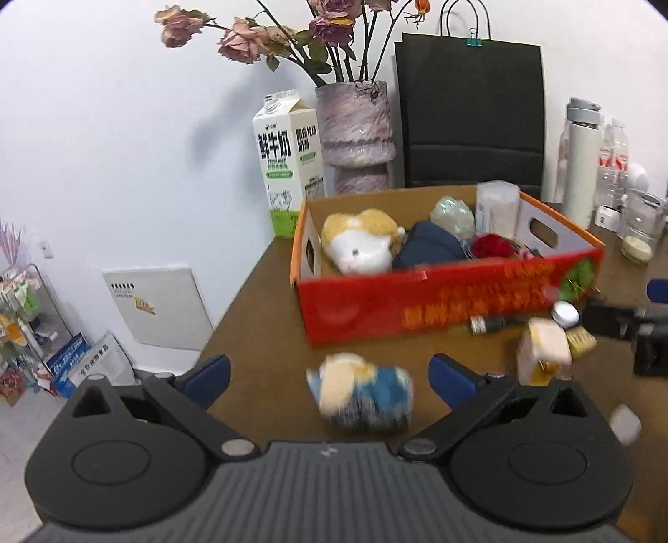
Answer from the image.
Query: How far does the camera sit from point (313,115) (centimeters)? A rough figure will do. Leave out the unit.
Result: 43
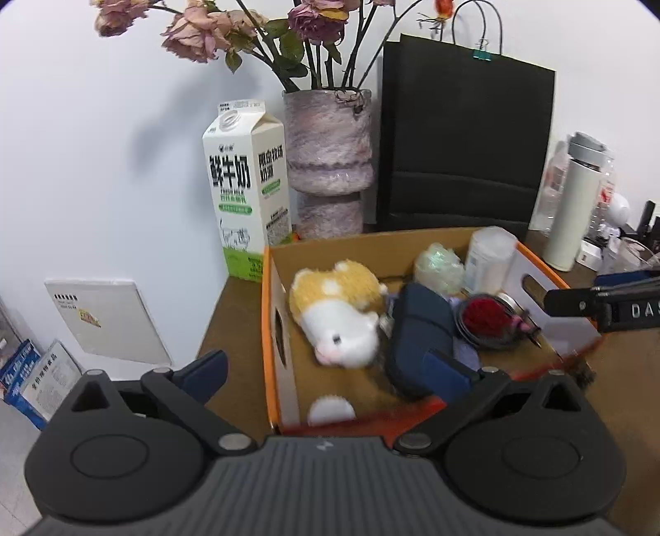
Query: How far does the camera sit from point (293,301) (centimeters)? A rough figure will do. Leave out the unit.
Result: 31
